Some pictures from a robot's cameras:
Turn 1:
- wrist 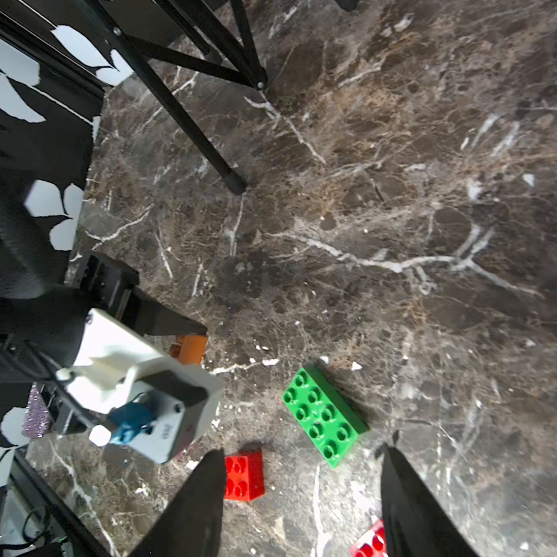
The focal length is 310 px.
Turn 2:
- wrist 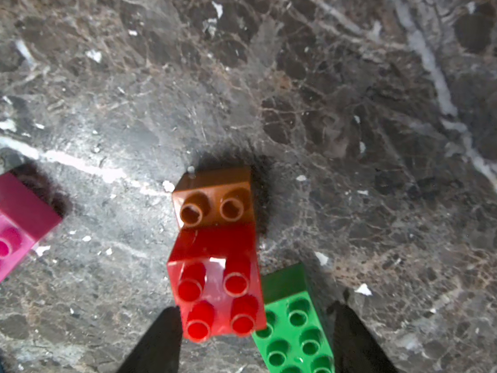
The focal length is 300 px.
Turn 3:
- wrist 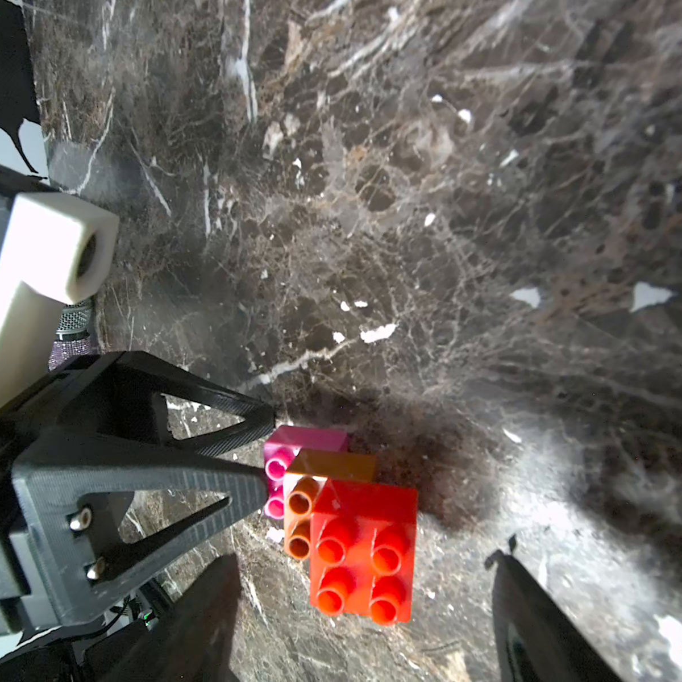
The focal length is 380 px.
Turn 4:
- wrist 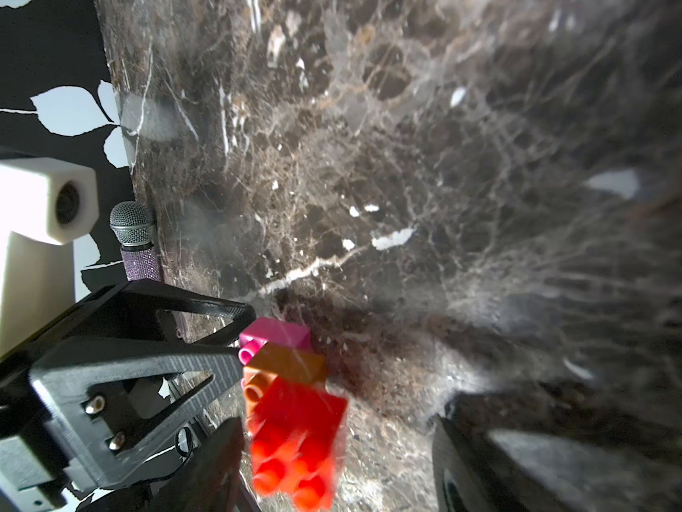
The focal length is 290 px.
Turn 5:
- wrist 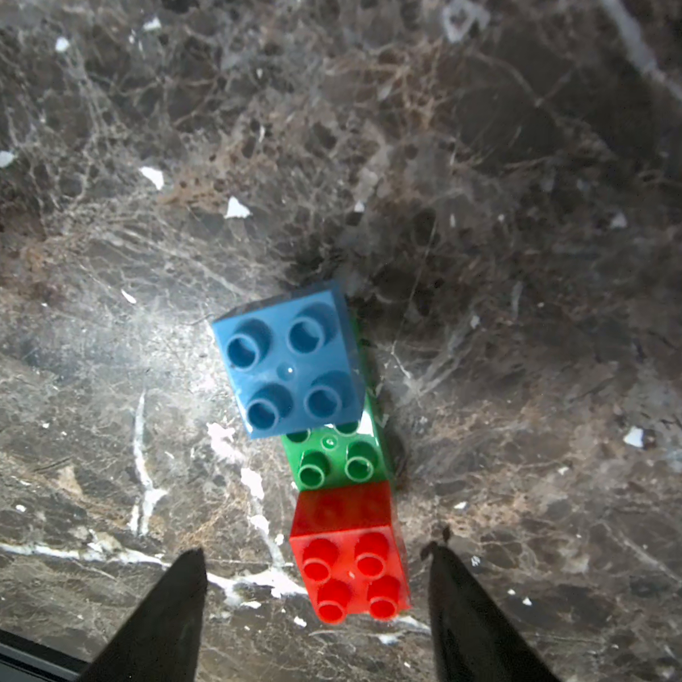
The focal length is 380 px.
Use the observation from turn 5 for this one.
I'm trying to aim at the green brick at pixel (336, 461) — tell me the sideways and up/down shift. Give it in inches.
right 0.3 inches; up 0.0 inches
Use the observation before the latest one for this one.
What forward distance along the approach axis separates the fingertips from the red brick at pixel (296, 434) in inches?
roughly 0.4 inches
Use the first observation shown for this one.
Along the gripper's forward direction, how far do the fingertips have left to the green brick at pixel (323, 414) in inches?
roughly 4.1 inches
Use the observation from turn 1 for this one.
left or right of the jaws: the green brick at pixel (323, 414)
right
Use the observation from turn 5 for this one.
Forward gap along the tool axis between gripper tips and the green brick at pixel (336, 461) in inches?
roughly 1.4 inches
